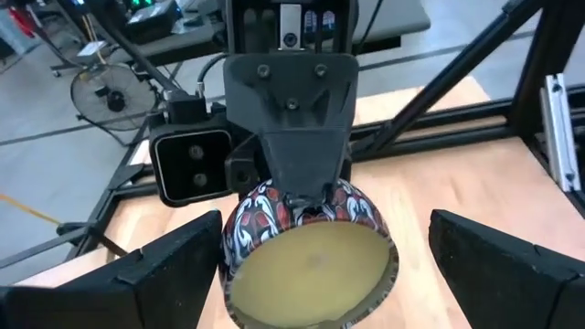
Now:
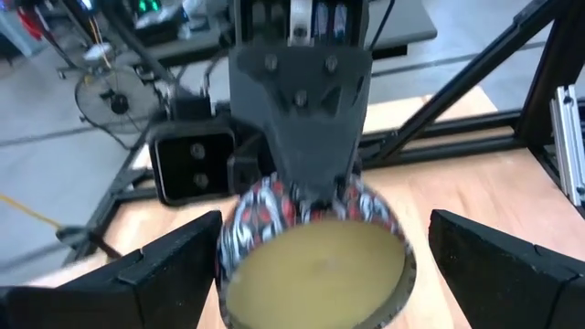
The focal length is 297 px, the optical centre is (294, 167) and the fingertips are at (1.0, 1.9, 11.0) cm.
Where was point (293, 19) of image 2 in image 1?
[283, 27]
